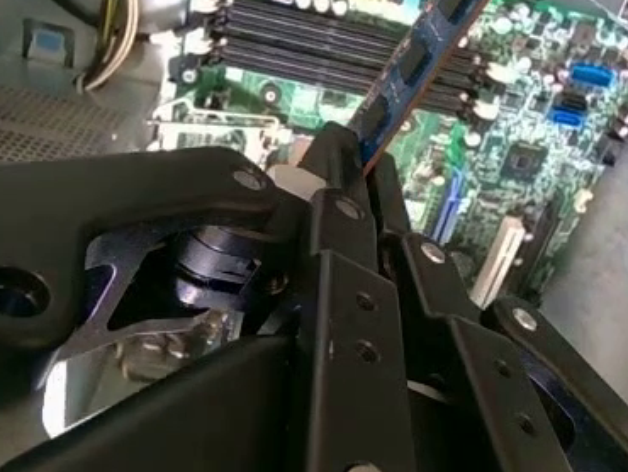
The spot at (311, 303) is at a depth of 9.1 centimetres.
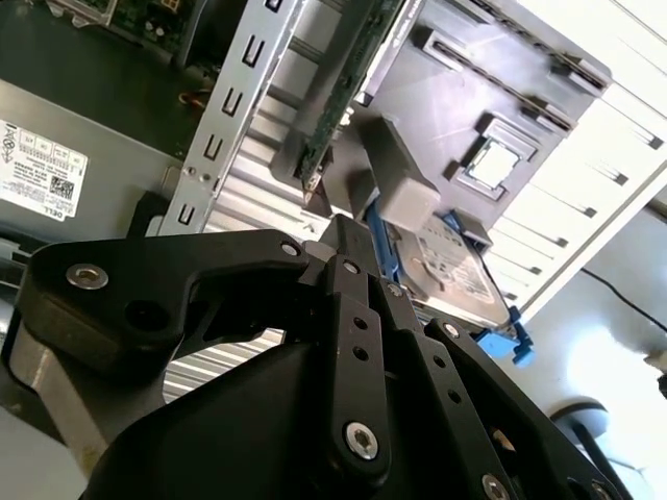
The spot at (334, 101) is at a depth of 28.9 centimetres.
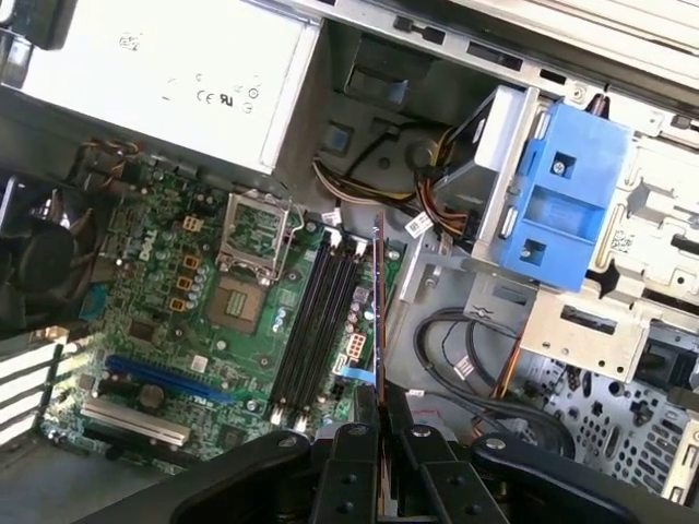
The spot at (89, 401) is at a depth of 34.7 centimetres.
